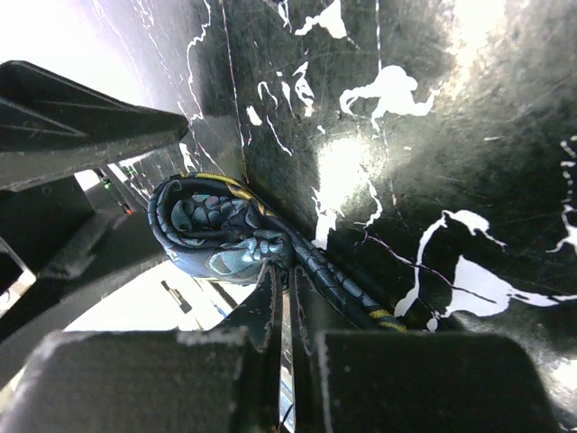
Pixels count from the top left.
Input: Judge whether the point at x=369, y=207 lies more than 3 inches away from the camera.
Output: yes
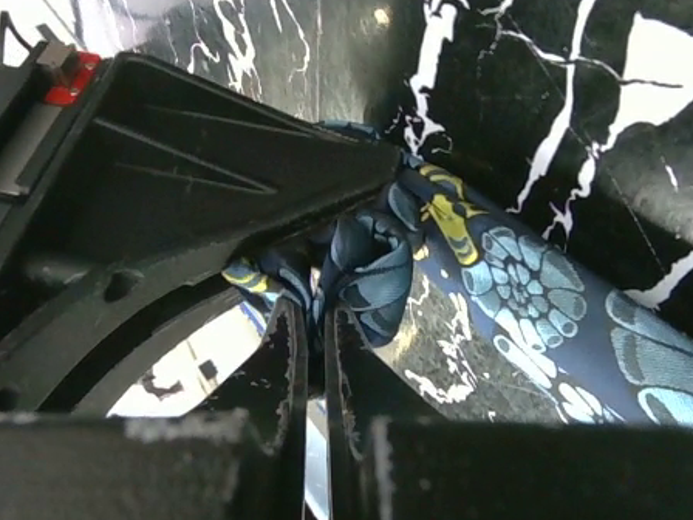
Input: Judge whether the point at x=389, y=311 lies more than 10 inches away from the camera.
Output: no
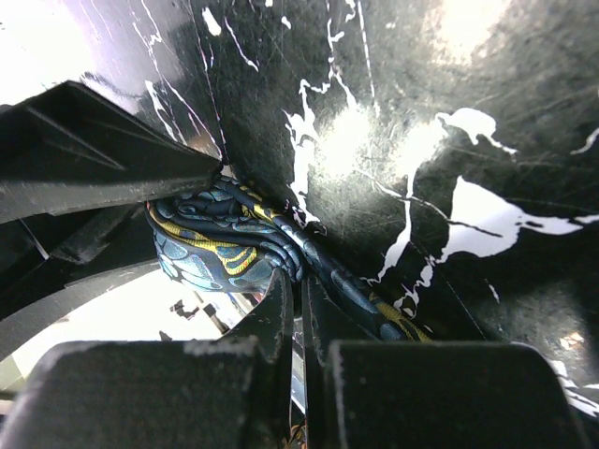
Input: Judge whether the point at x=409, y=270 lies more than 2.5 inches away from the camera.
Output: yes
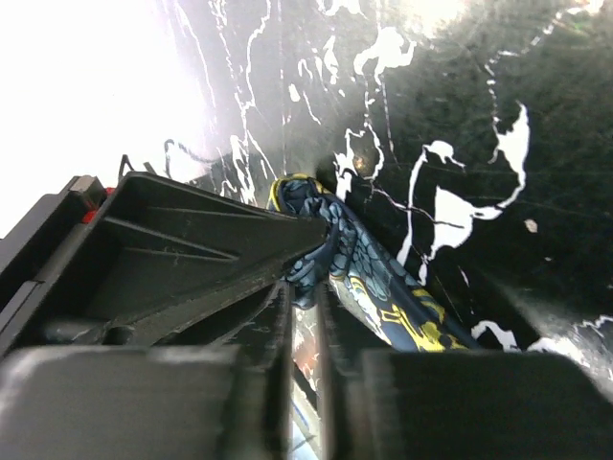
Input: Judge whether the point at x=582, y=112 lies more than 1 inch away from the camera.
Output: yes
